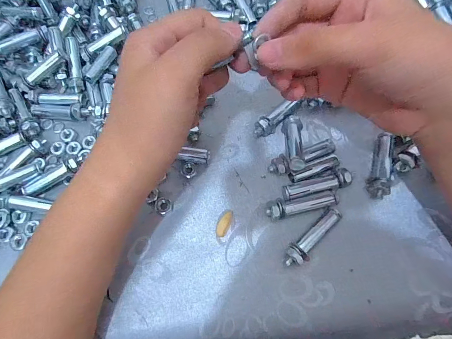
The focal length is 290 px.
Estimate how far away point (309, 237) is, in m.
0.203
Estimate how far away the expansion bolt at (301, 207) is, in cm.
21.9
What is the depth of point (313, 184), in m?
0.218
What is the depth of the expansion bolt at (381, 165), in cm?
22.4
